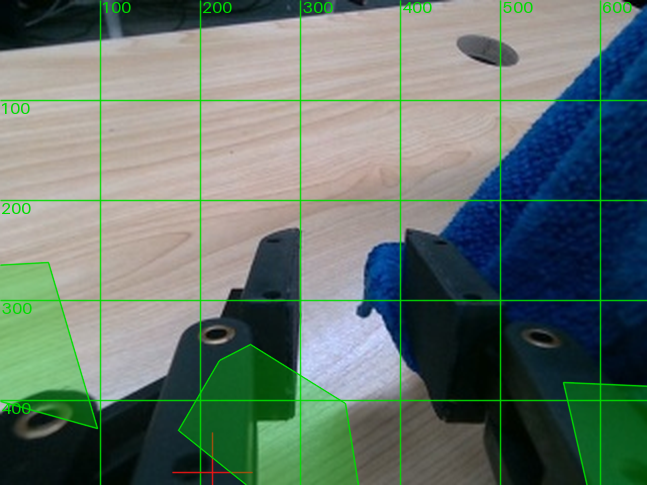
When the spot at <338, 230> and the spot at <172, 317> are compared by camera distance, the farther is the spot at <338, 230>.
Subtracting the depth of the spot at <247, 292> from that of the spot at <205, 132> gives 0.153 m.
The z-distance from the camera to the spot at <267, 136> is 0.237 m.
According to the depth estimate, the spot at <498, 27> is 0.383 m from the camera.
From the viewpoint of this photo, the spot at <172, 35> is 0.291 m away.
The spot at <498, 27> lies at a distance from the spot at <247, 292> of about 0.397 m.
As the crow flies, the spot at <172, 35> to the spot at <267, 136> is 0.121 m.
